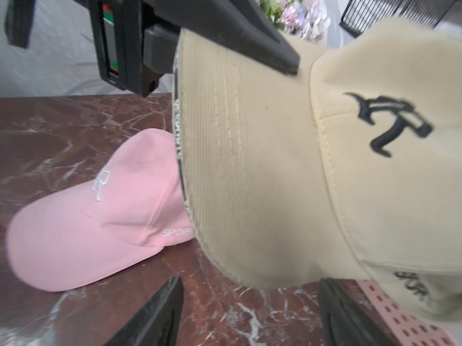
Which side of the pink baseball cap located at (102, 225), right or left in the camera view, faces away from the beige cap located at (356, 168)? Left
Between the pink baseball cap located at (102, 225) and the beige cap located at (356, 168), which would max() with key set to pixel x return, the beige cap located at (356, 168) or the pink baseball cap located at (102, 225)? The beige cap
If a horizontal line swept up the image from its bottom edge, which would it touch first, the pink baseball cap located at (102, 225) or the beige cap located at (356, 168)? The pink baseball cap
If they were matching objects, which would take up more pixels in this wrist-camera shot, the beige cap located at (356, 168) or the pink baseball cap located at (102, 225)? The beige cap
